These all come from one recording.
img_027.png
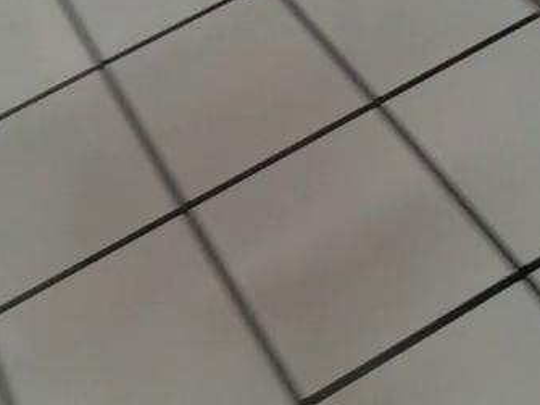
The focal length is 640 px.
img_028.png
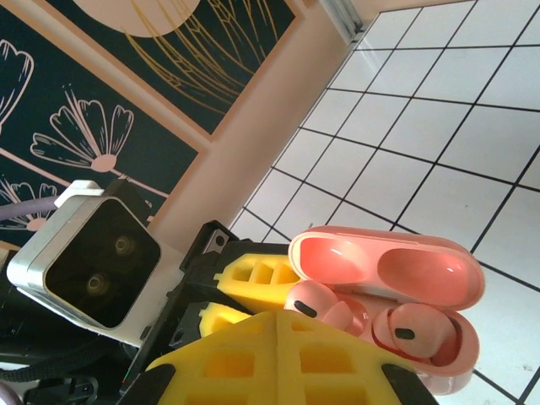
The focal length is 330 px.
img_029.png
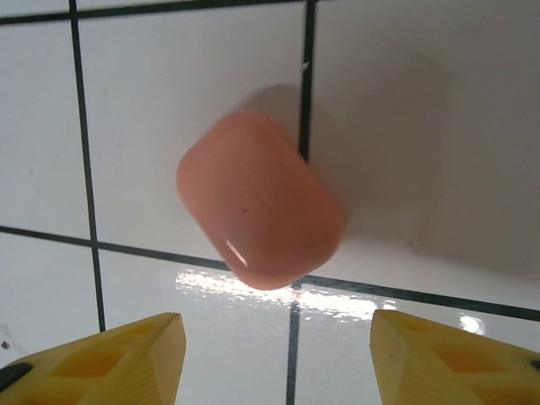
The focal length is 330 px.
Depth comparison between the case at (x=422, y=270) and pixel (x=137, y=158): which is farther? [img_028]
pixel (x=137, y=158)

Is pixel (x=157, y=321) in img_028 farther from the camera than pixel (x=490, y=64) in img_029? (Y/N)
Y.

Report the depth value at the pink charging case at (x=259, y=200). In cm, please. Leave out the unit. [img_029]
10.7

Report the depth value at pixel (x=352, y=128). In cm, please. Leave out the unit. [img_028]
59.0

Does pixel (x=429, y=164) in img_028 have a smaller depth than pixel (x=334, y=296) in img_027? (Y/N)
N.

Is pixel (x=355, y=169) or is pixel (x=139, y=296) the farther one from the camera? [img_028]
pixel (x=355, y=169)

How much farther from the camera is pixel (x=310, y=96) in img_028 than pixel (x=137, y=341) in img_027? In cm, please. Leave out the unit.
47.0

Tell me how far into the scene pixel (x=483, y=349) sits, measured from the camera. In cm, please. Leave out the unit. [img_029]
6.8

